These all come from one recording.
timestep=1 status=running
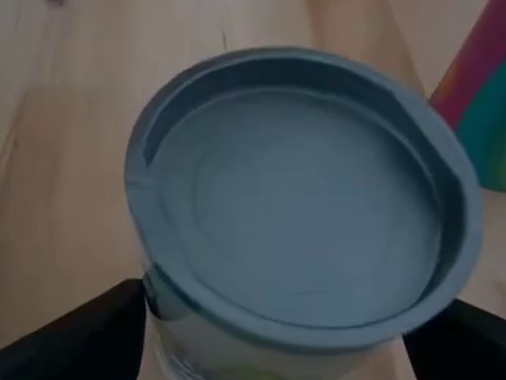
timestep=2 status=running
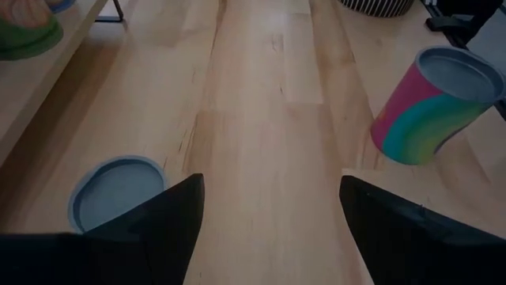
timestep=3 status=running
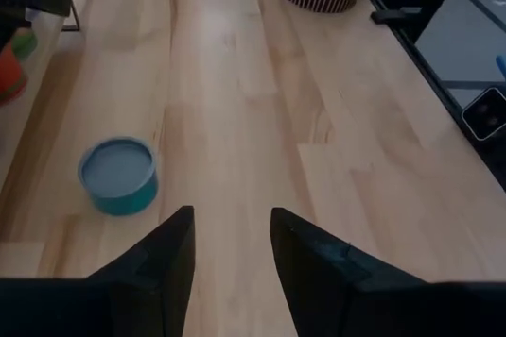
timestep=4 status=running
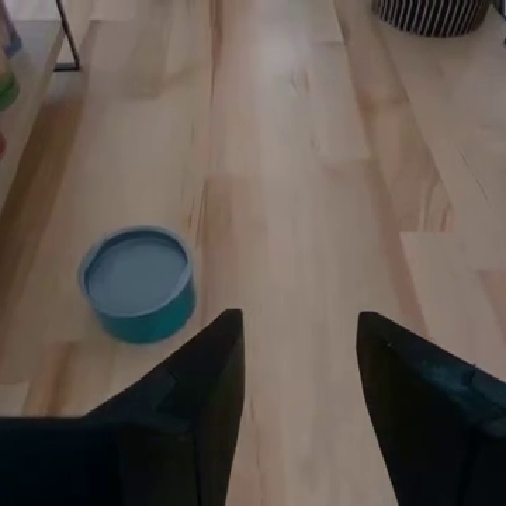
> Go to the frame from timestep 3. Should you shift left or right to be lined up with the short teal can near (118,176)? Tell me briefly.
Pretty sure it's left.
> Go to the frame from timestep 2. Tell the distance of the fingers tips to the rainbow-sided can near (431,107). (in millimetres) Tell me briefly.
The fingertips are 150 mm from the rainbow-sided can near (431,107).
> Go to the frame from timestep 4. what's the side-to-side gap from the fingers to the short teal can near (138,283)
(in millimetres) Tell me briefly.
Around 84 mm to the left.
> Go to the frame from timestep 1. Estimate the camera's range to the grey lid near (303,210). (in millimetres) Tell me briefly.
The grey lid near (303,210) sits about 84 mm away.
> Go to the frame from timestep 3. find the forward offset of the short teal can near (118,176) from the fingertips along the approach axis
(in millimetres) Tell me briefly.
Close to 141 mm.
